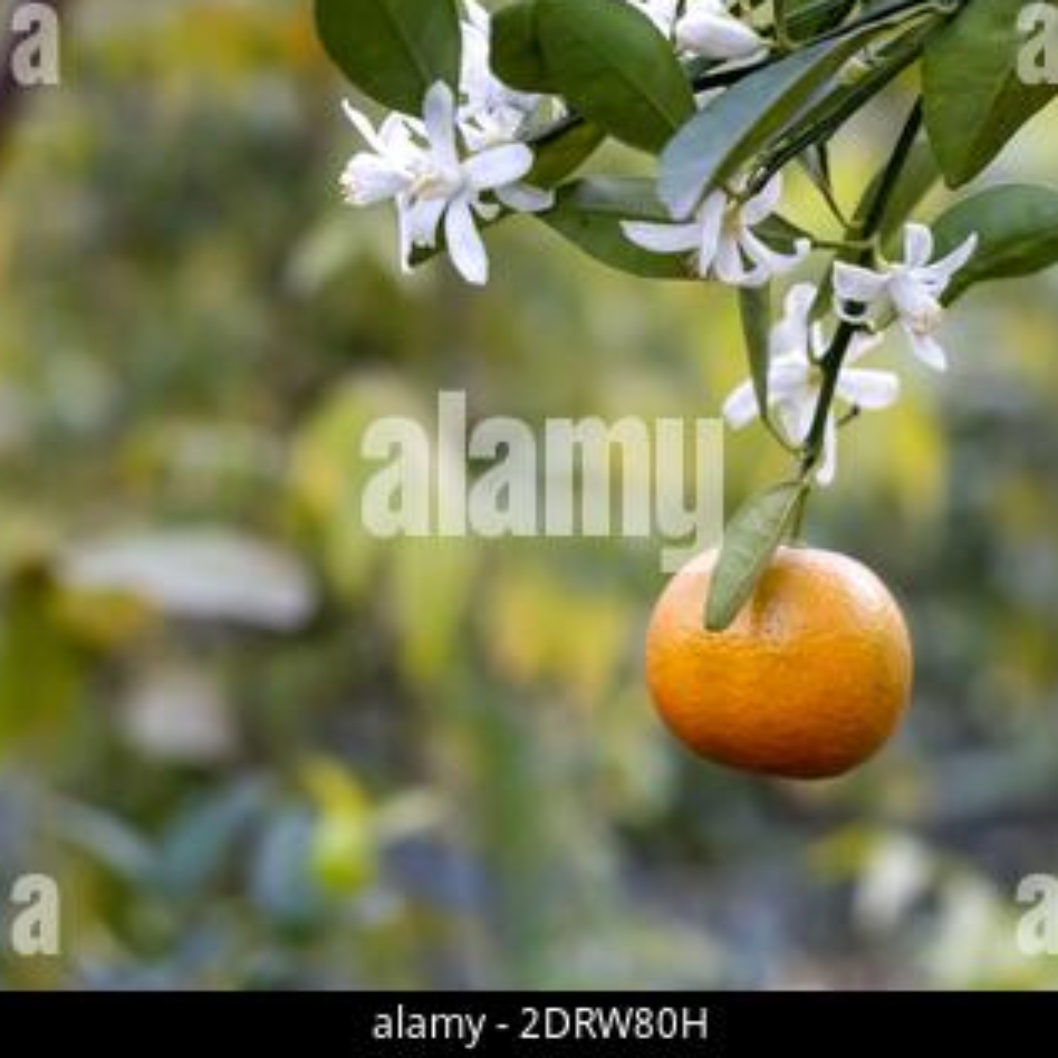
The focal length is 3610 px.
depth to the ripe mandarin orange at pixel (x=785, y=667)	61.2 centimeters.
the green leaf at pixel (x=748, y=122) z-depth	55.5 centimeters.
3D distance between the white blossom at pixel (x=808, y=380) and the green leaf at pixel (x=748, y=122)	9.0 centimeters.
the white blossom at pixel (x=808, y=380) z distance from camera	63.7 centimeters.
